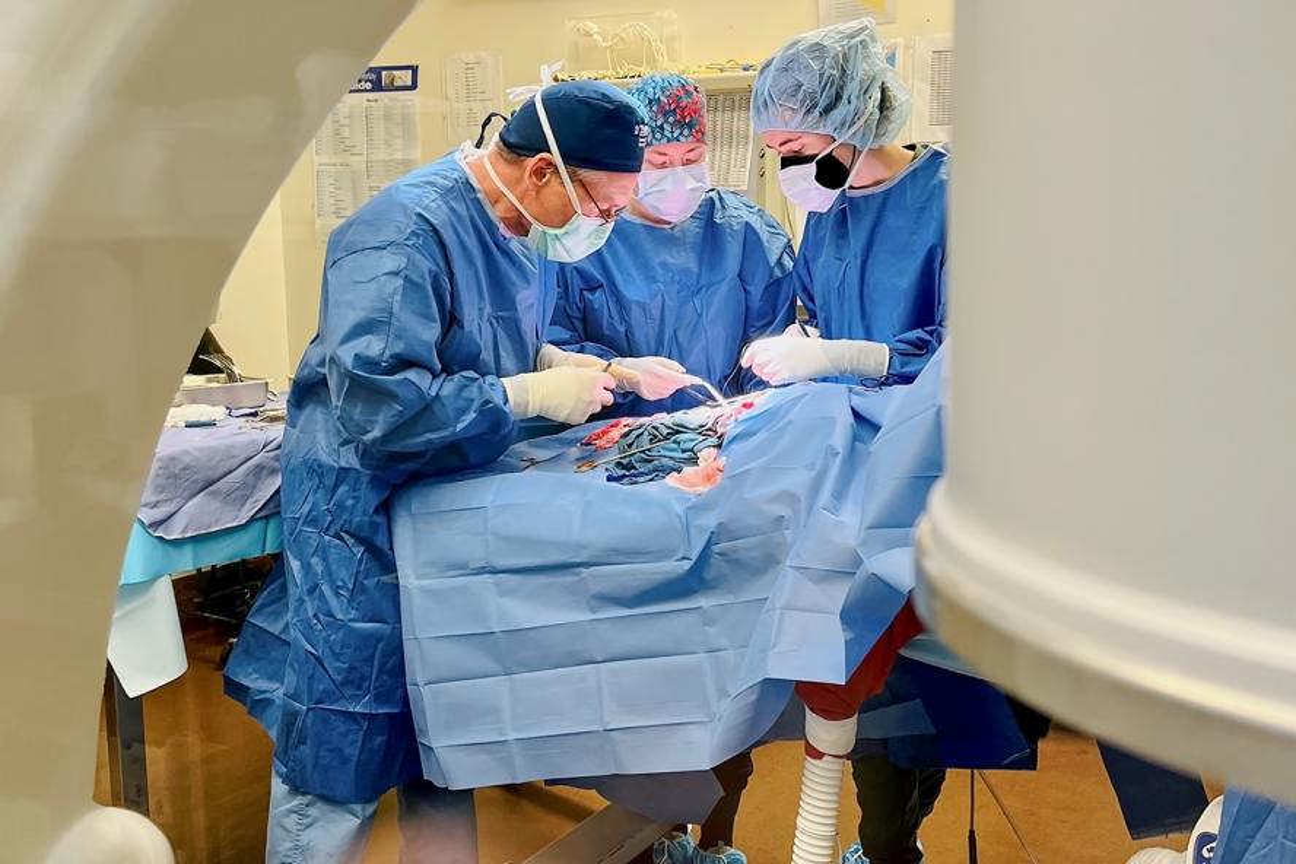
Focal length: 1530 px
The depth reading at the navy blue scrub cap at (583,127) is 2.6 metres.
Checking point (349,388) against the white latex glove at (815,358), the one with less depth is point (349,388).
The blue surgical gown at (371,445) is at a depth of 2.4 metres.
